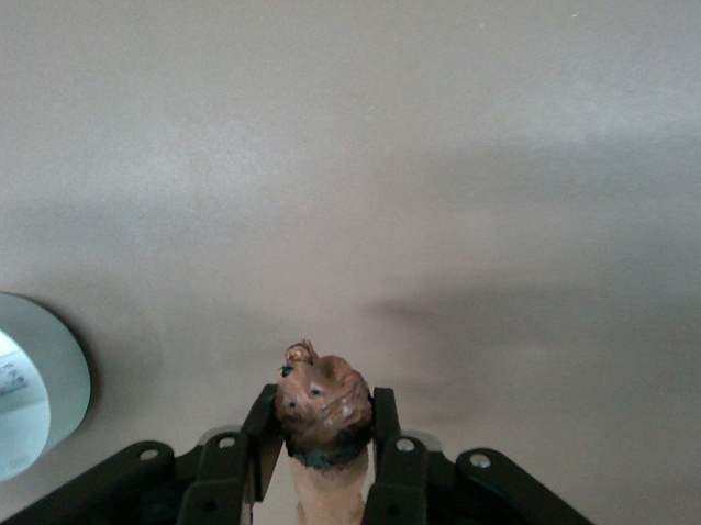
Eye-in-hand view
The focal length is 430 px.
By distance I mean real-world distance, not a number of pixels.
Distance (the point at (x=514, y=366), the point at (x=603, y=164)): 0.13 meters
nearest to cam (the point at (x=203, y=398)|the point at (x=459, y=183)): The point at (x=459, y=183)
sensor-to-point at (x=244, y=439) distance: 0.12 meters
